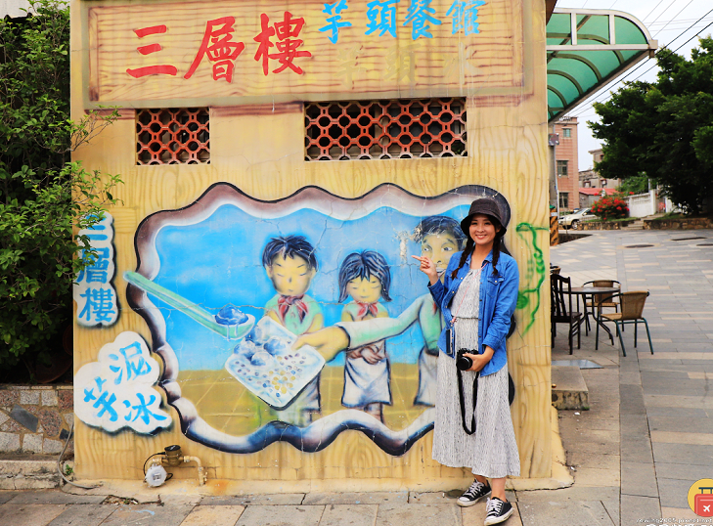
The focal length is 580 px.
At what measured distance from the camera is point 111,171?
4.35 metres

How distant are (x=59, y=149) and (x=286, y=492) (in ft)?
10.3

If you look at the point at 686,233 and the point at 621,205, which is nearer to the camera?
the point at 686,233

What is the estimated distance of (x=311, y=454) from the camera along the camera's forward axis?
4.23 m

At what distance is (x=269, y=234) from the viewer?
4.23 meters

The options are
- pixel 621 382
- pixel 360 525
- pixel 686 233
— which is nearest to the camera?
pixel 360 525

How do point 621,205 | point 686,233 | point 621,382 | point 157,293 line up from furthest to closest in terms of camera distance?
point 621,205 > point 686,233 > point 621,382 > point 157,293

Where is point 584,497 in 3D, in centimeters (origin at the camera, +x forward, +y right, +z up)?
(392, 152, -156)

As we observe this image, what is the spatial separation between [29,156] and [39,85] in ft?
1.91

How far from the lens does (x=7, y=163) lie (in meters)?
4.56

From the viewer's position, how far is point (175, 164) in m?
4.30

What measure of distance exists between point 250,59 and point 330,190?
1144 millimetres

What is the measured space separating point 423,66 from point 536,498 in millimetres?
3101

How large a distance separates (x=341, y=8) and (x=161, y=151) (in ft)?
5.70

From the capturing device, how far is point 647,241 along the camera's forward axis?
20.7 m

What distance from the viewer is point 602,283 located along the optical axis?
8.16 metres

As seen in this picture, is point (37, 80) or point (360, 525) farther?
point (37, 80)

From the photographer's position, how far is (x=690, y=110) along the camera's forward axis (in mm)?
22891

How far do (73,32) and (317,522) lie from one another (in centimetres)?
398

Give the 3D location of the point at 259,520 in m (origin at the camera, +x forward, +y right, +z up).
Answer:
(3.77, -0.63, -1.68)

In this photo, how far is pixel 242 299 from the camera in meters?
4.25

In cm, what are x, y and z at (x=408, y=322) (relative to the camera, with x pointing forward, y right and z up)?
(417, 37, -43)

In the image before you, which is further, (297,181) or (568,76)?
(568,76)
